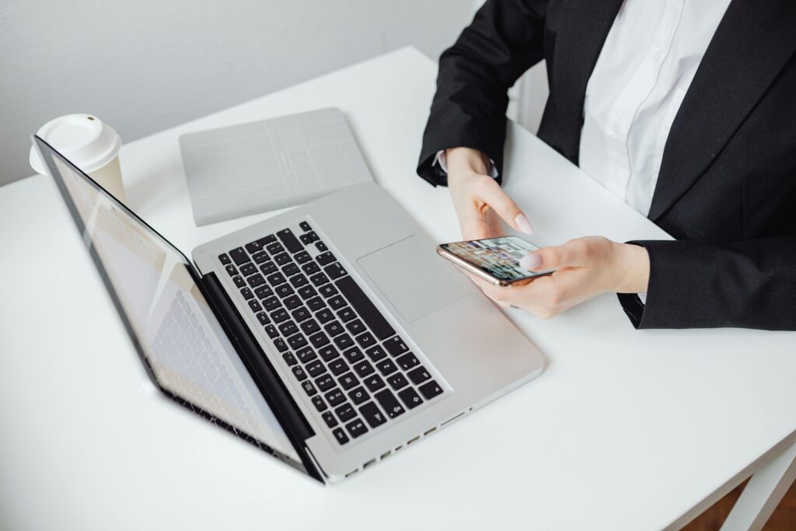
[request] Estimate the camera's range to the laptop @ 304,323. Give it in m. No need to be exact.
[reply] 0.76 m
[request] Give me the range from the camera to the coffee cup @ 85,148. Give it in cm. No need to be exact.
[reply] 81 cm
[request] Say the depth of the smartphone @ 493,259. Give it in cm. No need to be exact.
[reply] 72 cm
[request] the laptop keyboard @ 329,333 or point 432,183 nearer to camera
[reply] the laptop keyboard @ 329,333
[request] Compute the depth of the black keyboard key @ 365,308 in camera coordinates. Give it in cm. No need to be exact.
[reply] 77 cm
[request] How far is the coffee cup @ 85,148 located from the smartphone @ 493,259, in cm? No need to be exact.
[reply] 36 cm
